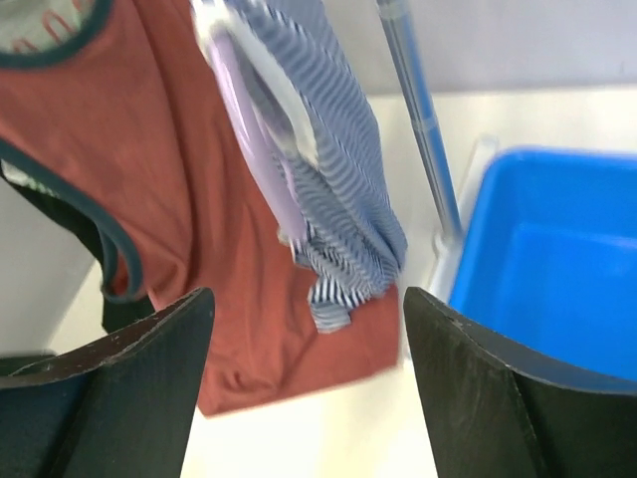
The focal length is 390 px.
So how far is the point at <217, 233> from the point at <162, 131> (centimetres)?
15.0 centimetres
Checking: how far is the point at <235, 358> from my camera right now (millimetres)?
Approximately 549 millimetres.
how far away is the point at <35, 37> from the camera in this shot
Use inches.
Somewhere near 15.0 inches.
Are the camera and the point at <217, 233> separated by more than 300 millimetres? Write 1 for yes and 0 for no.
1
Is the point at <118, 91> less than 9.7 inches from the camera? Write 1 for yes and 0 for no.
0
